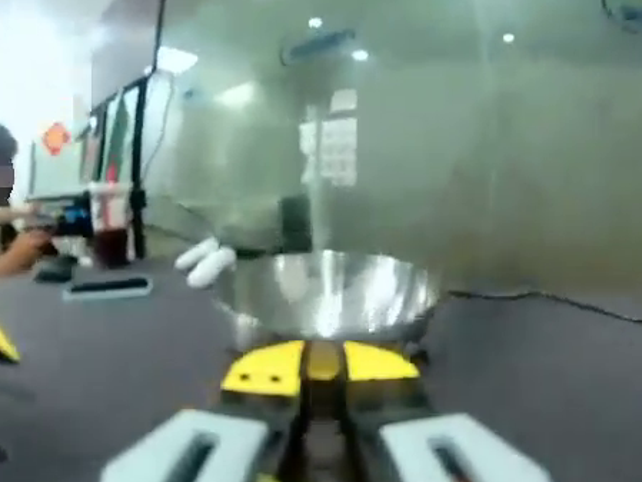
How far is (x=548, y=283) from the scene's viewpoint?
0.45m

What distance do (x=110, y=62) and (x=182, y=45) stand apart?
52.8cm

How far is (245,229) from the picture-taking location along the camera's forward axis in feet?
3.12

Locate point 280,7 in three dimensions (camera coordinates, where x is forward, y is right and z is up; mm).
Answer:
(709, -125, 702)

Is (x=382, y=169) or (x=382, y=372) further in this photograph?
(x=382, y=169)

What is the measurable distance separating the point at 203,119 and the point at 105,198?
2.021ft

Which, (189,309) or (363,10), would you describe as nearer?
(189,309)

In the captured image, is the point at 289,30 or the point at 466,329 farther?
the point at 289,30

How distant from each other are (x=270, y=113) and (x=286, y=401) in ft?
2.78

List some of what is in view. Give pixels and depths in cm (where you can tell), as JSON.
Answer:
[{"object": "bowl", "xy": [328, 298], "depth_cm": 33.1}, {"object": "worktop", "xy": [599, 388]}]

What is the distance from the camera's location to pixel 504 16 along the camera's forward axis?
38.9cm

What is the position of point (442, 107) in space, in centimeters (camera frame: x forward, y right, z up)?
(52.5, 24.5, 26.0)

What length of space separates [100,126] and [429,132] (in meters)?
1.30

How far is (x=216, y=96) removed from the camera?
0.94 metres

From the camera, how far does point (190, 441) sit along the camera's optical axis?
0.165ft

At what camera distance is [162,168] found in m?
1.26

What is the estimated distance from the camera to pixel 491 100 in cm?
46.1

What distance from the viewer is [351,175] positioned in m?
0.69
